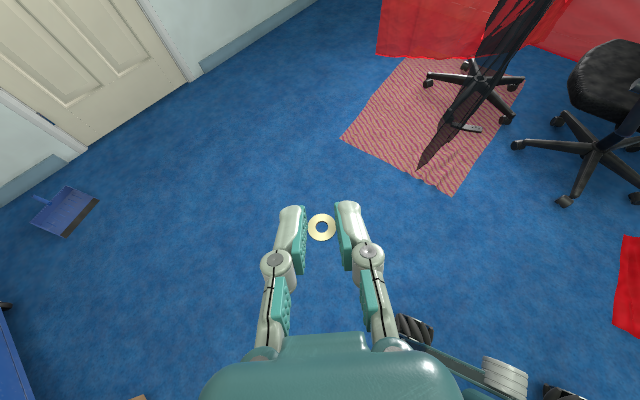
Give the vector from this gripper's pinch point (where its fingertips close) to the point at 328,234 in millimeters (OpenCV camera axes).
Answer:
(4, 5, 9)

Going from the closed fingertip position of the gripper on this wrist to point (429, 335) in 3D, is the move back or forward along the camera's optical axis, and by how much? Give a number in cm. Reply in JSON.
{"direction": "forward", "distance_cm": 71.0}

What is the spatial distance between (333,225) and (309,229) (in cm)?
1.4

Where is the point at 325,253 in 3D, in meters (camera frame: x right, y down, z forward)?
(0.026, 0.252, 1.107)

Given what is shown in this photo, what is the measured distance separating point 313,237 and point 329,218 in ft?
0.046

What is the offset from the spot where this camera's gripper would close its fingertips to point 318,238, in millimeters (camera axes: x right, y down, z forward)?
(-1, 7, 9)

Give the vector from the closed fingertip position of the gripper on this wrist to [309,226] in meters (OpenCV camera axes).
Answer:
(-0.006, 0.000, 0.012)

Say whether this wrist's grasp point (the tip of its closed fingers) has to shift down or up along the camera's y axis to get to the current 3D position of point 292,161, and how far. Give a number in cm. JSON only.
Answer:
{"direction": "up", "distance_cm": 23.7}

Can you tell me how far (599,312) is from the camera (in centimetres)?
92.4

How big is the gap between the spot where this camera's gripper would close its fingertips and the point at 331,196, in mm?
1124

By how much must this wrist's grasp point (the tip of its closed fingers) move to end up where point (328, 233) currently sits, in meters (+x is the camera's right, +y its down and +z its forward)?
(0.004, 0.004, 0.010)

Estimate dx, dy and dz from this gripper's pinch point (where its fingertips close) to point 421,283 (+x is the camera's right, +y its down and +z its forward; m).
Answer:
(0.438, 0.347, 0.898)

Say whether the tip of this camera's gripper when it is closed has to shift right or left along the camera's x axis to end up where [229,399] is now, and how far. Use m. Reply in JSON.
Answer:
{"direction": "left", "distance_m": 0.019}

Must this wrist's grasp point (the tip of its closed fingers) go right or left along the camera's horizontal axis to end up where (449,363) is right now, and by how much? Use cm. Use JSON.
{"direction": "right", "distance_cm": 34.3}

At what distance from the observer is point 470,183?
121.8 cm

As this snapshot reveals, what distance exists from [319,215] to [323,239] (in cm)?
1.4

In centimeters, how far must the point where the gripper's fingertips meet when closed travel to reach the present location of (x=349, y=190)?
114.3

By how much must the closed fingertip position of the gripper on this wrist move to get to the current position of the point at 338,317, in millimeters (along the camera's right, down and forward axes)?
(77, 476, 862)

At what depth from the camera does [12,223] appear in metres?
1.307

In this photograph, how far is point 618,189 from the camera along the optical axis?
114.6 centimetres
